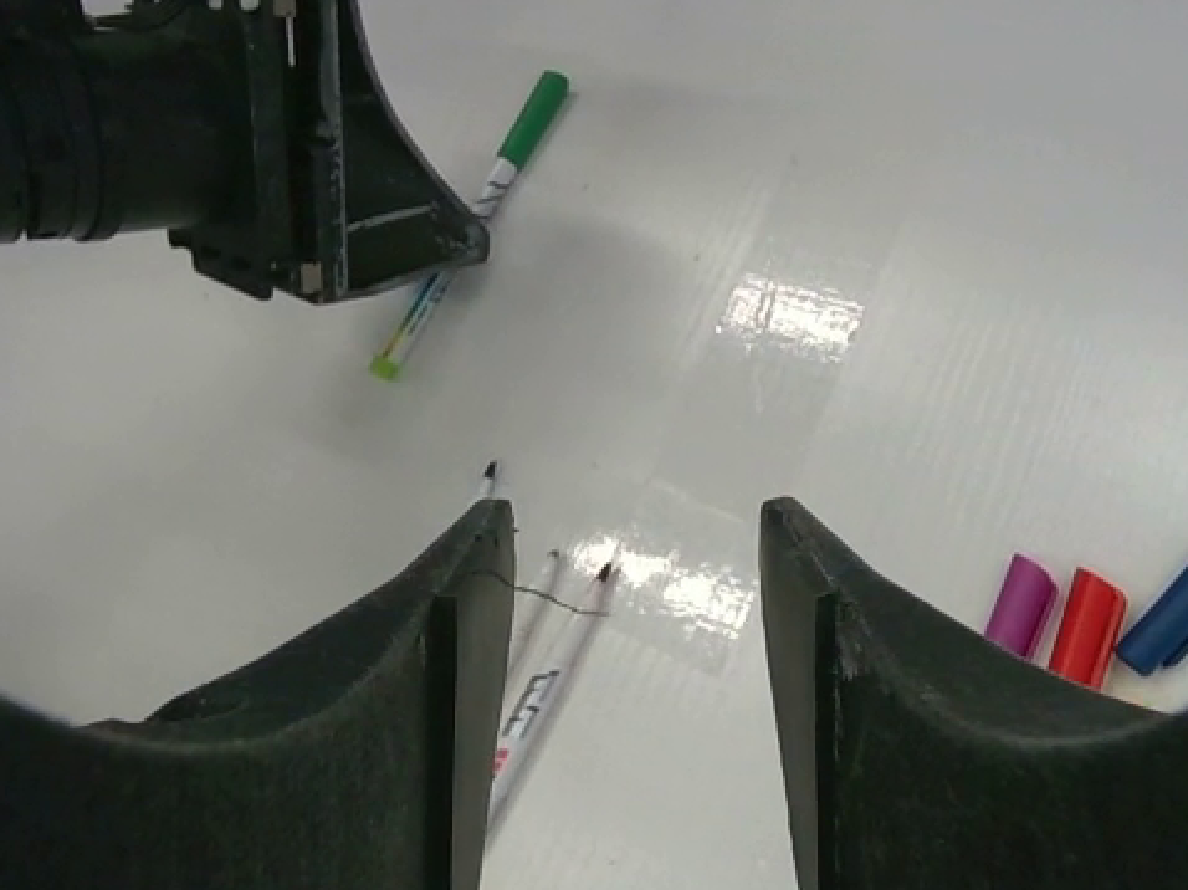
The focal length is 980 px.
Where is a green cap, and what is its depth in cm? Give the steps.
Pixel: (552, 90)
Edge pixels: (510, 163), (560, 74)
Apparent size = √((560 − 510)² + (163 − 74)²) = 102 px
True size ≈ 4.2 cm
Distance from the camera = focal length × true size ÷ apparent size = 980 × 4.2 ÷ 102 = 40.4 cm
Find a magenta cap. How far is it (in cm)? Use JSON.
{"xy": [1027, 595], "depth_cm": 27.0}
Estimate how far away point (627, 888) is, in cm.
29.1
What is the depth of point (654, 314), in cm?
35.2
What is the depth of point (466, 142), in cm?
41.4
